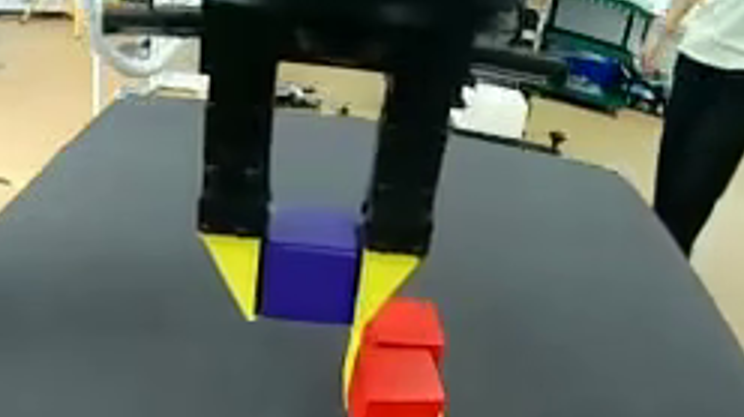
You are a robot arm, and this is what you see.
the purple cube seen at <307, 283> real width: 3.0 centimeters.
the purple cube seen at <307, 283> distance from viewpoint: 21.1 centimeters.
